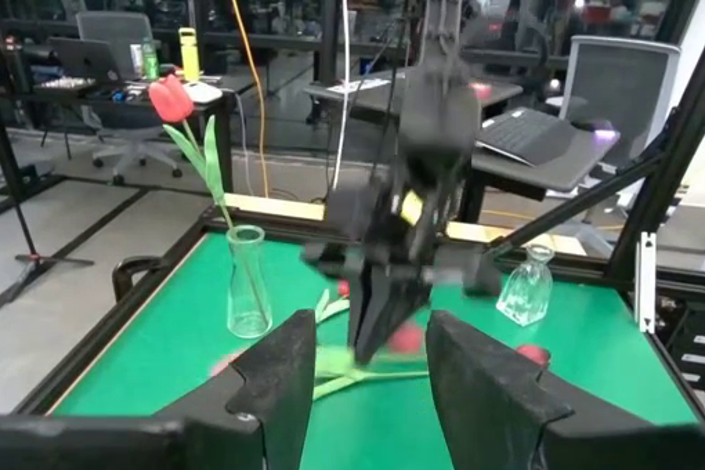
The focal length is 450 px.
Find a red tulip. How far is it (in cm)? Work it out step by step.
Pixel: (169, 97)
Edge pixels: (155, 109), (185, 91)
Apparent size = sqrt((185 - 155)^2 + (109 - 91)^2) = 35 px
Physical size: about 3.6 cm
Depth = focal length * physical size / apparent size = 450 * 3.6 / 35 = 46.3 cm
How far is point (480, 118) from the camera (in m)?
0.330
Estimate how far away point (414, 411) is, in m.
0.506
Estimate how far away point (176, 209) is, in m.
2.687
